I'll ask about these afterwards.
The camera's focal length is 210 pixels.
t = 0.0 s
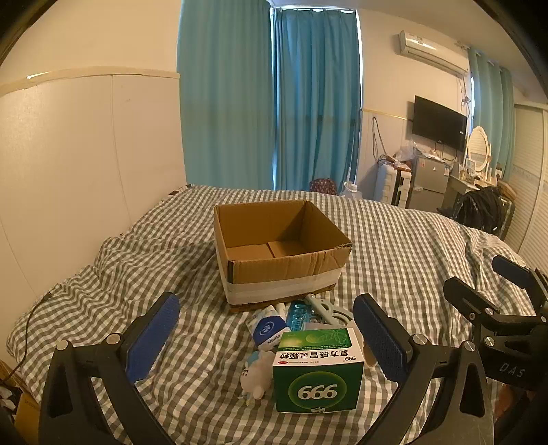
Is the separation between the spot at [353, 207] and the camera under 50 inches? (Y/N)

Y

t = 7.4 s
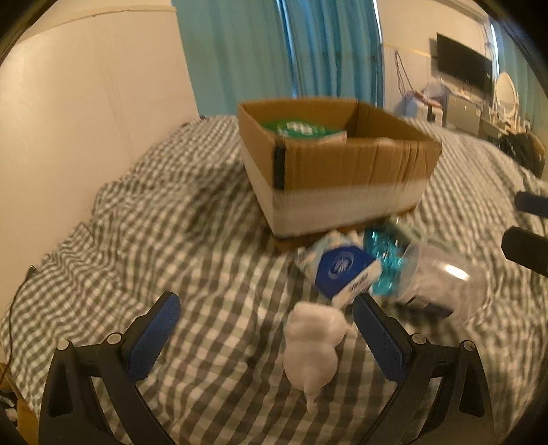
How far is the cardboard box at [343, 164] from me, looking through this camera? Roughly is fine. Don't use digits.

six inches

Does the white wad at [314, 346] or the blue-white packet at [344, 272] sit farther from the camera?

the blue-white packet

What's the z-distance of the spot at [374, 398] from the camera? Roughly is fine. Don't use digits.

four inches

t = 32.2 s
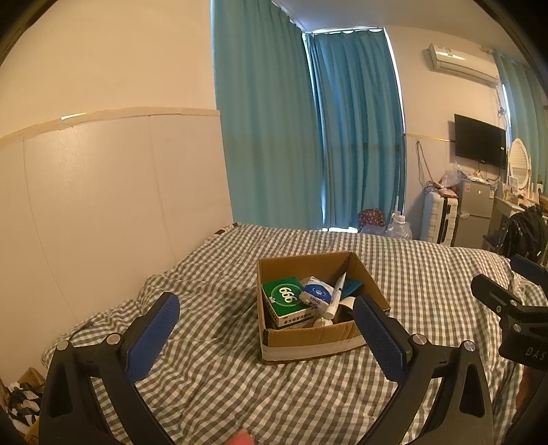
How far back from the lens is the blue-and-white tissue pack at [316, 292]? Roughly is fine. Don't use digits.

thirteen inches

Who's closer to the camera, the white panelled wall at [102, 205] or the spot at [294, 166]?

the white panelled wall at [102, 205]

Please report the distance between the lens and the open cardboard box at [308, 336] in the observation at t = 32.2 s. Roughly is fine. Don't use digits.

eleven inches

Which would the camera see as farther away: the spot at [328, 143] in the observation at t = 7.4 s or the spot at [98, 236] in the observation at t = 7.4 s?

the spot at [98, 236] in the observation at t = 7.4 s

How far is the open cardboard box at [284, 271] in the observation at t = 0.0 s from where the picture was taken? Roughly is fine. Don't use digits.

twelve inches

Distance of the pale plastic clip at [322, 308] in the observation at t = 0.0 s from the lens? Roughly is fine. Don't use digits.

thirteen inches

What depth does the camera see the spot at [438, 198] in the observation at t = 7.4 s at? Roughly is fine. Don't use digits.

ten inches

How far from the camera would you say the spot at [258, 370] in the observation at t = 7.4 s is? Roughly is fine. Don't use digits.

six inches

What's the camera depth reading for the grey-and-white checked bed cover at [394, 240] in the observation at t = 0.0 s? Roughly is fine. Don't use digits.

twenty inches

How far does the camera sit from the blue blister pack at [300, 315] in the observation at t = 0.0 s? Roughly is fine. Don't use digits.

fourteen inches

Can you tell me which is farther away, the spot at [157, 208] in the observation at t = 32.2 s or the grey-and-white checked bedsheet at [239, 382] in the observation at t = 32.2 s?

the spot at [157, 208] in the observation at t = 32.2 s

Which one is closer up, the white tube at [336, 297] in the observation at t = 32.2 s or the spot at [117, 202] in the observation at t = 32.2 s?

the white tube at [336, 297] in the observation at t = 32.2 s

